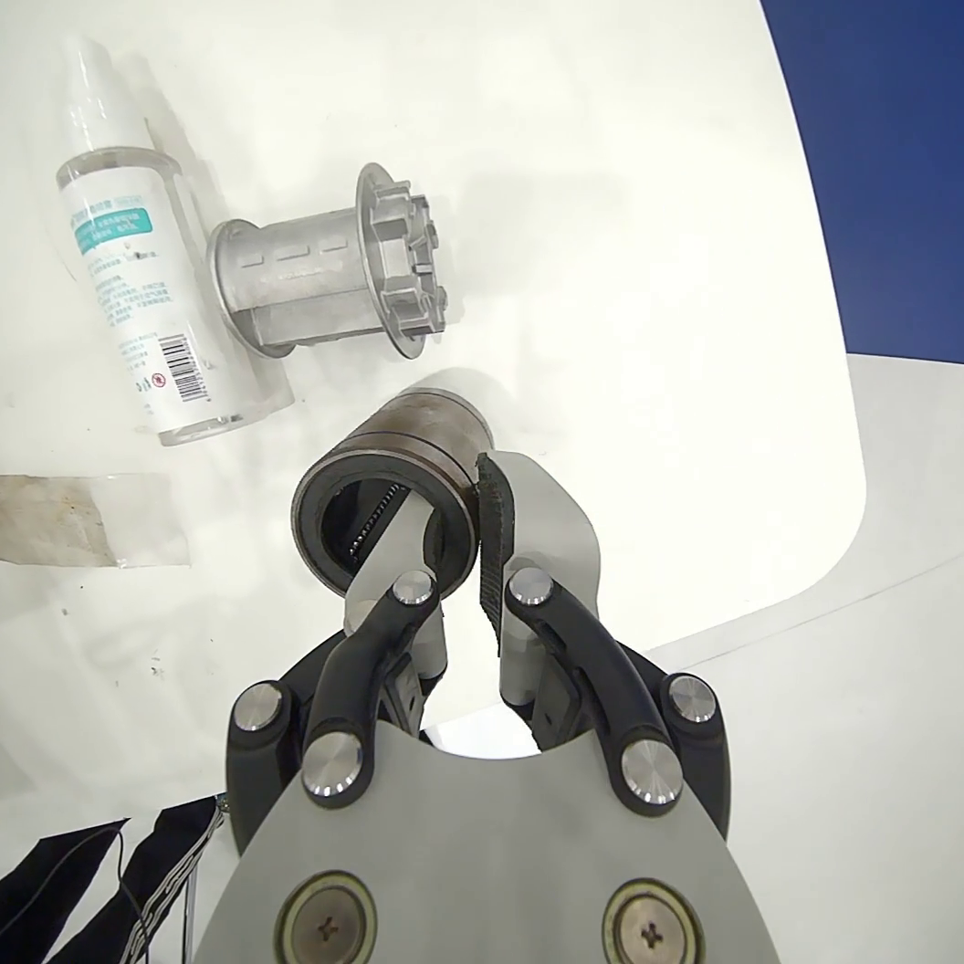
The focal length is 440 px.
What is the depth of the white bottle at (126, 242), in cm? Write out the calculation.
Actual size ≈ 3.7 cm
Edges: (83, 258), (197, 217)
Apparent size = sqrt((197 - 83)^2 + (258 - 217)^2) = 121 px
Distance = focal length * actual size / apparent size = 440 * 3.7 / 121 = 13.5 cm
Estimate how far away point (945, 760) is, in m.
0.842
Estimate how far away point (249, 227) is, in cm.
14.3
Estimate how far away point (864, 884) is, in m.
0.939
